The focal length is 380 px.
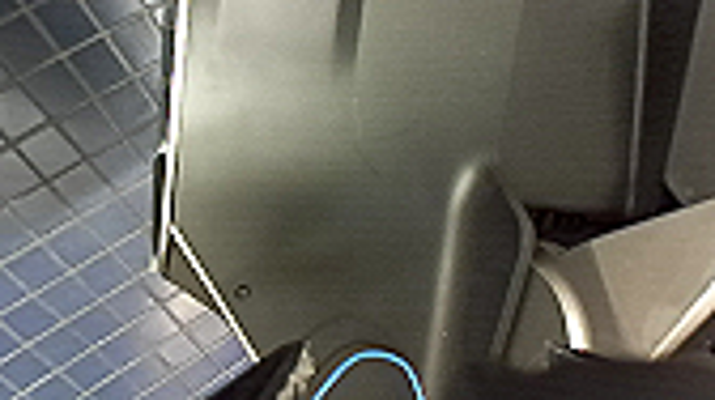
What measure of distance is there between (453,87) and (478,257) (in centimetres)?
12.2

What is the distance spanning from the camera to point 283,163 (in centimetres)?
23.4

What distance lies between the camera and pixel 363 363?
0.274 metres

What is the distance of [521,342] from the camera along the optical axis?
26.5cm

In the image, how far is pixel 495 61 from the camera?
27.4cm

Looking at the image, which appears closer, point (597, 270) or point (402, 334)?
point (597, 270)

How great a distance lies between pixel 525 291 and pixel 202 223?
0.715ft

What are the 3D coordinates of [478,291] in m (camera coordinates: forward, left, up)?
(0.274, -0.091, -0.058)

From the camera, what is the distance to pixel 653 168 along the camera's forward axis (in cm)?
36.6

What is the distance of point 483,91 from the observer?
0.900ft

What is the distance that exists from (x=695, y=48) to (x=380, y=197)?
333 millimetres

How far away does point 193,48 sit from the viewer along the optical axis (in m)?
0.211

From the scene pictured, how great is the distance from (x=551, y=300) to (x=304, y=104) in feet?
0.655

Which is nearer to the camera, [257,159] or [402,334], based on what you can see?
[257,159]

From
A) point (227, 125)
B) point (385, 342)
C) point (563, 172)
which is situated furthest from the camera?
point (563, 172)

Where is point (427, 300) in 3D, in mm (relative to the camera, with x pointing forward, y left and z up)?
(284, -56, -67)

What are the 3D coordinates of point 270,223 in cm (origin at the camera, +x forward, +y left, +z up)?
(23.7, 5.1, -0.8)

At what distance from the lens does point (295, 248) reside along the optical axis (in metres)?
0.245

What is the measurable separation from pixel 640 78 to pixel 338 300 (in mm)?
366

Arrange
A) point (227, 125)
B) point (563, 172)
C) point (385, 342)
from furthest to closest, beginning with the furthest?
point (563, 172) → point (385, 342) → point (227, 125)

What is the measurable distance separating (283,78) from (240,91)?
2.6 centimetres

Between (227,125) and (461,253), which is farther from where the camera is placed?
(461,253)

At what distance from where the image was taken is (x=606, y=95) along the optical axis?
357mm
